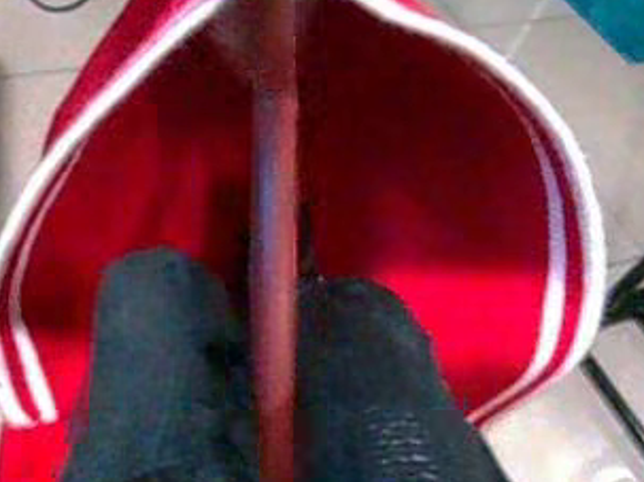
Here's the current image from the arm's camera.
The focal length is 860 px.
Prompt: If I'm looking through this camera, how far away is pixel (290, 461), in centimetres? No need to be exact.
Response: Its depth is about 7 cm.

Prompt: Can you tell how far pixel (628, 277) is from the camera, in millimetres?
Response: Approximately 1188 mm.

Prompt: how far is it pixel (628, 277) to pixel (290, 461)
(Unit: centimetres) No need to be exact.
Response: I'd say 119 cm.

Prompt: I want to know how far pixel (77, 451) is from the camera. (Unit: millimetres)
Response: Depth: 64 mm.

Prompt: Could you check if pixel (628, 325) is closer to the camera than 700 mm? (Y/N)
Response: N

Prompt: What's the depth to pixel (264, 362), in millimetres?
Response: Estimated at 71 mm.

